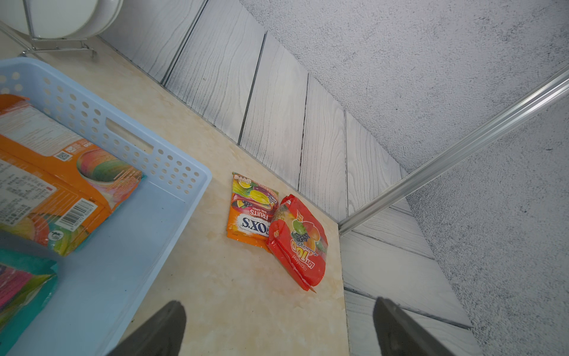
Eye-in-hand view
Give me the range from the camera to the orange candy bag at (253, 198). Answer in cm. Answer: 43.6 centimetres.
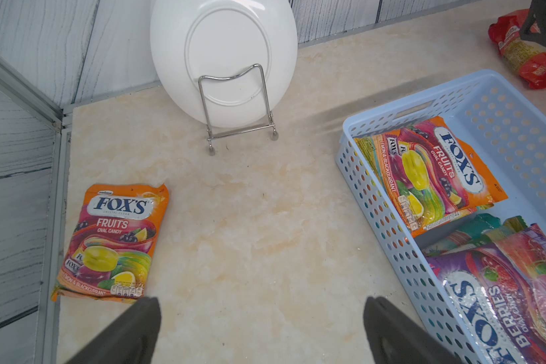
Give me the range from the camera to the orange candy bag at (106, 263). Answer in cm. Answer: 29.9 centimetres.
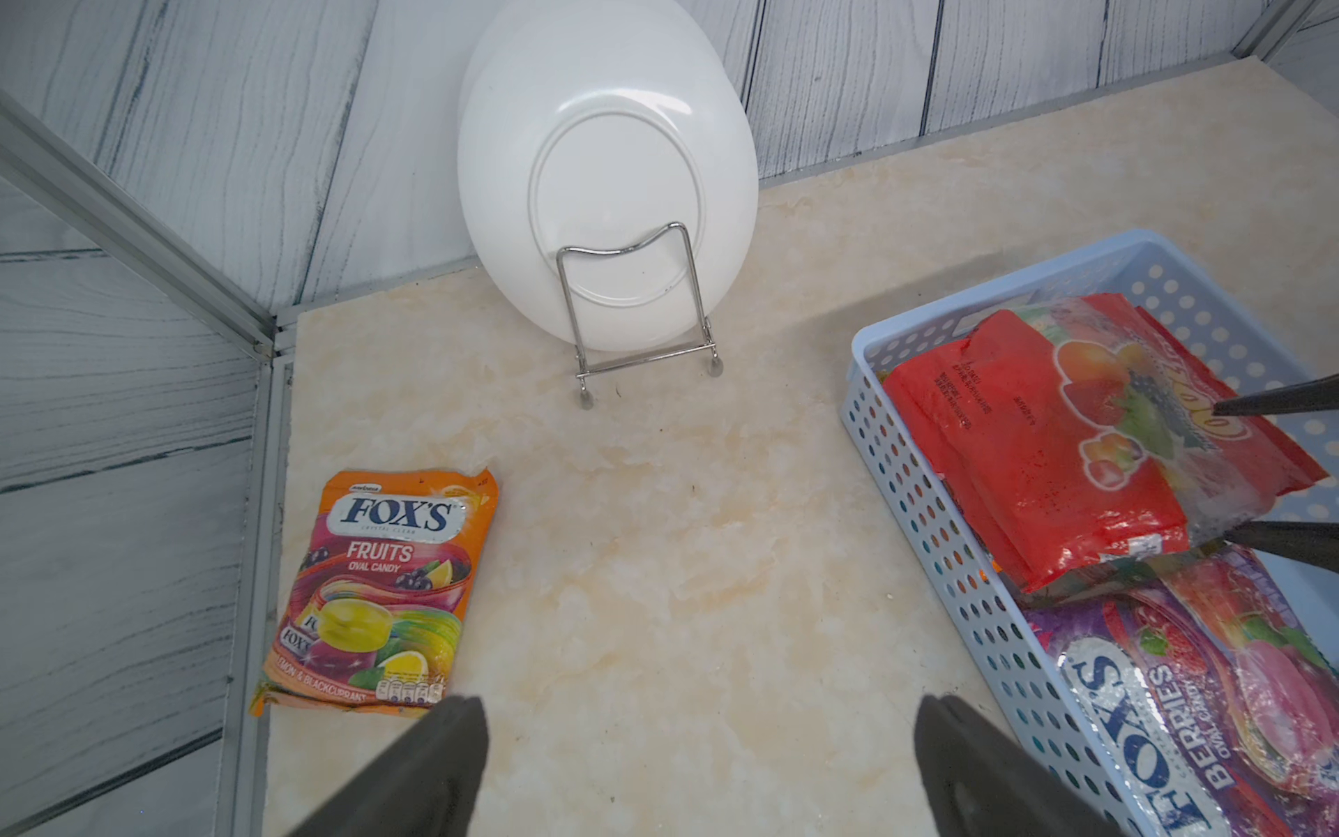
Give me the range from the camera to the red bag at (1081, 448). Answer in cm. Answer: 23.4 centimetres.
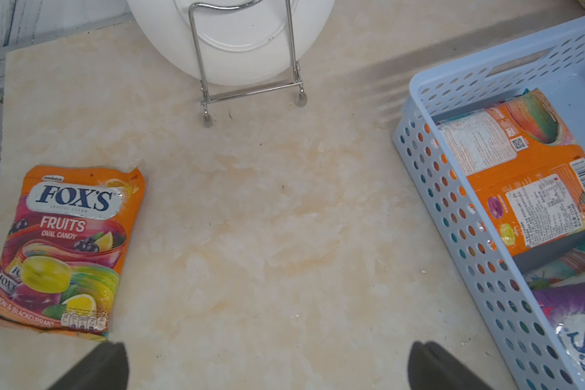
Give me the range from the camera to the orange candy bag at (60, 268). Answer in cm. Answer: 28.9 centimetres.
